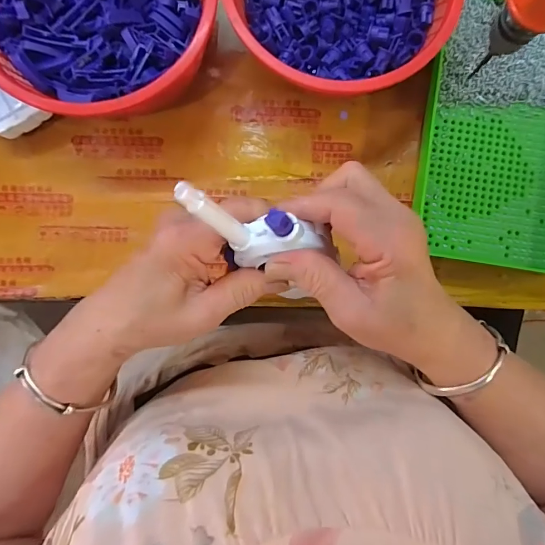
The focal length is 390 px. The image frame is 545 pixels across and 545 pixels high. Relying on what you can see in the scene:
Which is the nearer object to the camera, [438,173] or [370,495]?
[370,495]

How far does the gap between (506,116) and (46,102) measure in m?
0.369

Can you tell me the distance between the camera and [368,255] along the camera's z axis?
20.6cm

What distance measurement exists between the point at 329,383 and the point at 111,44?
311mm

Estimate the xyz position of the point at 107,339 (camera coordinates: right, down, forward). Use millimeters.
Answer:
(-92, 37, 238)

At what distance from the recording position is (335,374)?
296 mm

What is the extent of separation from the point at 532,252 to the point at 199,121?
0.324 m

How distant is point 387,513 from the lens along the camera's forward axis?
19.1 cm

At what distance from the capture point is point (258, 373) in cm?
30.8

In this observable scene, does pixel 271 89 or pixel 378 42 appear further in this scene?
pixel 271 89

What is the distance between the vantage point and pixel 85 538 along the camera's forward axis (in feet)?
0.673

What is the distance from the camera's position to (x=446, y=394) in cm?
25.8

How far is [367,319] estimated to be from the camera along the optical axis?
0.715ft

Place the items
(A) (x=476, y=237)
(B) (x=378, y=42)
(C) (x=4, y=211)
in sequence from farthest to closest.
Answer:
1. (C) (x=4, y=211)
2. (A) (x=476, y=237)
3. (B) (x=378, y=42)

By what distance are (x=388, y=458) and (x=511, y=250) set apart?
22.0cm

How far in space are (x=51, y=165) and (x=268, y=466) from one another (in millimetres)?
312

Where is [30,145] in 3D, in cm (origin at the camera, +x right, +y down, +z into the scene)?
(-21.2, -11.5, 36.1)

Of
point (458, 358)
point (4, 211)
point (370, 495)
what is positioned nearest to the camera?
point (370, 495)

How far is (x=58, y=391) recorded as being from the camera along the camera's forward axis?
24.9cm

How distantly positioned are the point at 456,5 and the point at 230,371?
0.328m

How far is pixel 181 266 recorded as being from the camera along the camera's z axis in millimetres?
220

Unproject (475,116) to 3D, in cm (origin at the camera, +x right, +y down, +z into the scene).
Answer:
(18.3, -14.0, 32.1)

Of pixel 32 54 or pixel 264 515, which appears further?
pixel 32 54
